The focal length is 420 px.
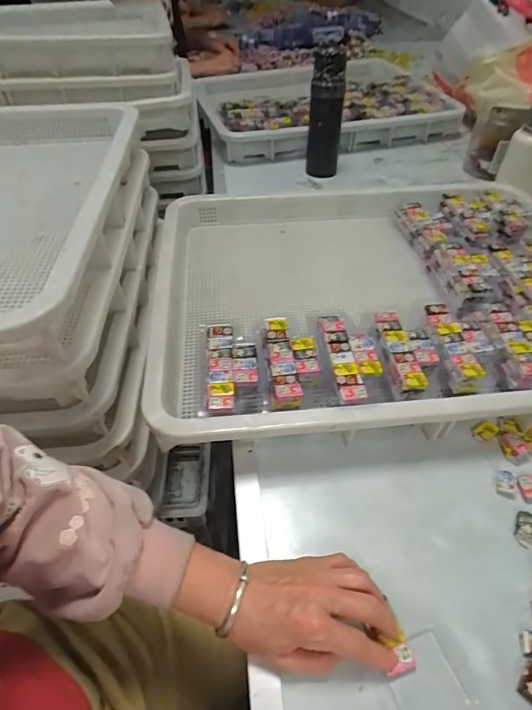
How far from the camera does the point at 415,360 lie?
1.516ft

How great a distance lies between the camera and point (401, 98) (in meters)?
1.118

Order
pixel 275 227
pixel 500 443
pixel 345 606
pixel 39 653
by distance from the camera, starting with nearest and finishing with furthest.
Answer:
pixel 345 606, pixel 39 653, pixel 500 443, pixel 275 227

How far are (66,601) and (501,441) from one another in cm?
45.3

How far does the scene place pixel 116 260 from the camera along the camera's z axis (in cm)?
44.6

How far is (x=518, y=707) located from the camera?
0.307m

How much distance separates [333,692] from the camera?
1.051 ft

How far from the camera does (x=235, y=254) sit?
781 mm

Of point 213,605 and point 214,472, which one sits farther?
point 214,472

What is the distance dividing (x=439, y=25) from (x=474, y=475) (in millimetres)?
2663

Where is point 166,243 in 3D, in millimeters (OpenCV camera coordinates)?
(-144, -161, 611)

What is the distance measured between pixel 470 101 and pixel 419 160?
244 millimetres

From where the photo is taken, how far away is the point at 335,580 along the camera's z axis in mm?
333

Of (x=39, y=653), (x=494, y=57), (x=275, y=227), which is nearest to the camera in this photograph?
(x=39, y=653)

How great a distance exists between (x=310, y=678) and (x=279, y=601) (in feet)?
0.220

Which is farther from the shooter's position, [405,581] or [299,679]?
[405,581]

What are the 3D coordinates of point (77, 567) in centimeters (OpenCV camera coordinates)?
(-13.5, 15.3, 30.1)

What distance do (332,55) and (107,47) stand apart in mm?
421

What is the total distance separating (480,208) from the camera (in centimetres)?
70.4

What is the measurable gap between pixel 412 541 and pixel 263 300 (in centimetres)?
49.9

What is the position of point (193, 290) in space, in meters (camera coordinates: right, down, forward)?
(-0.136, -0.122, 0.788)

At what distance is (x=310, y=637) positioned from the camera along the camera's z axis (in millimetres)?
301

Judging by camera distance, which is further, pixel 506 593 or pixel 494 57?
pixel 494 57
